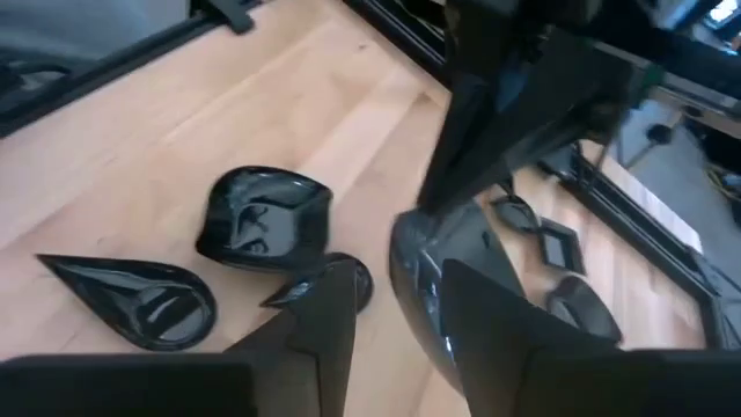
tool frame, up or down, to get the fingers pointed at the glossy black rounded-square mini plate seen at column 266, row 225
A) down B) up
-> A
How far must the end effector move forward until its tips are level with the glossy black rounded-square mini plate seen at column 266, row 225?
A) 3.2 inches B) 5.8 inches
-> B
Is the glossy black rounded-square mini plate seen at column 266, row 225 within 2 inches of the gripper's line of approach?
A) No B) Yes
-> A
